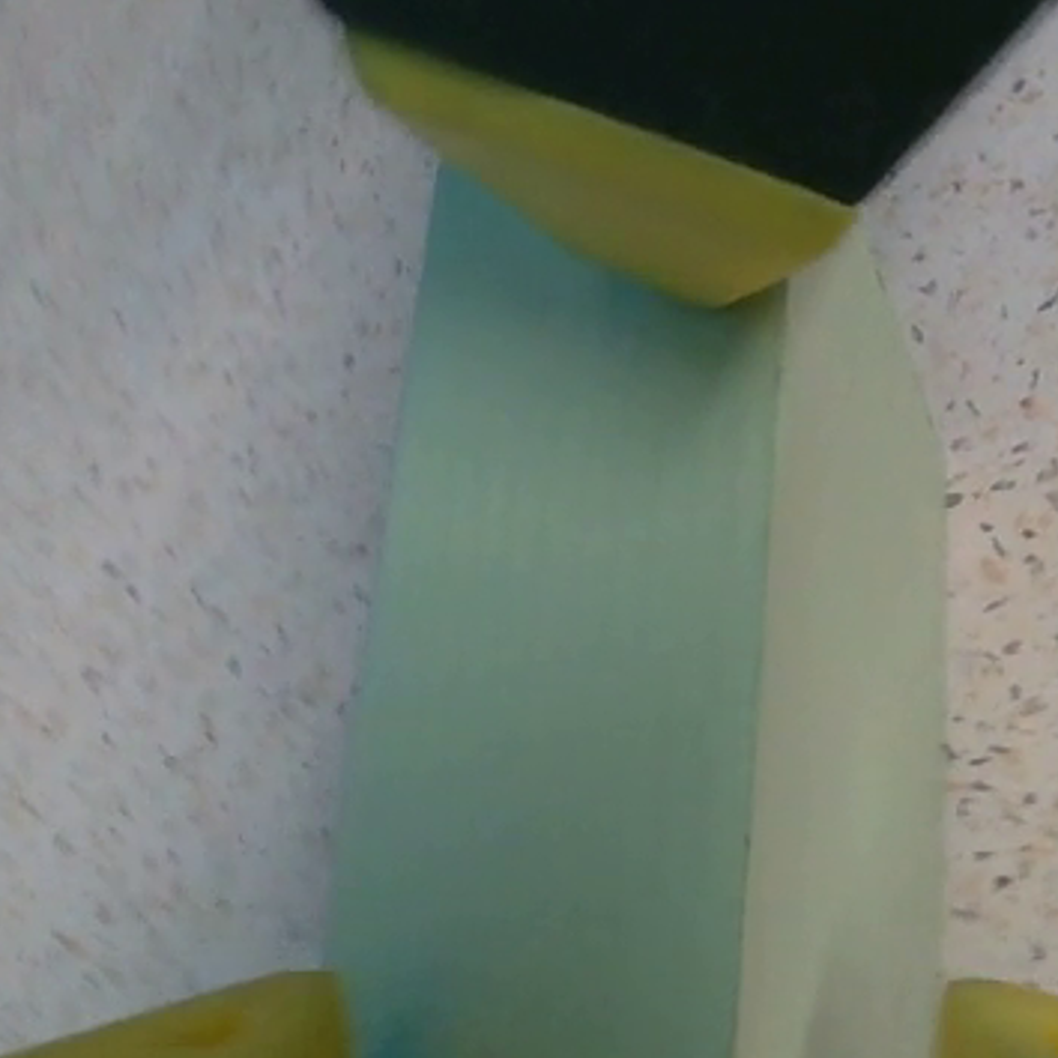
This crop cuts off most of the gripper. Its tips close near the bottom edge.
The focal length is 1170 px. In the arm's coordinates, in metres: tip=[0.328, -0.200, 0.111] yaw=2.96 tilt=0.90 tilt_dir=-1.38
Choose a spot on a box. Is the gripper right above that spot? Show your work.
Box: pixel (626, 793)
Going straight down, the gripper lands at: (640, 1038)
Gap right in the image: about 0.002 m
Gap up in the image: about 0.019 m
Image right, in the arm's axes = (cos(yaw), sin(yaw)) = (cos(2.96), sin(2.96)) = (-0.984, 0.181)
Image up, in the arm's axes = (-sin(yaw), cos(yaw)) = (-0.181, -0.984)
Move = gap right * image right + gap up * image up = 0.002 * (-0.984, 0.181) + 0.019 * (-0.181, -0.984) = (-0.005, -0.018) m
Target = tip + move = (0.328, -0.200) + (-0.005, -0.018) = (0.323, -0.218) m
Length of the move = sqrt((-0.005)^2 + (-0.018)^2) = 0.019 m
Lined up (within 0.02 m)? 0.019 < 0.02, so yes
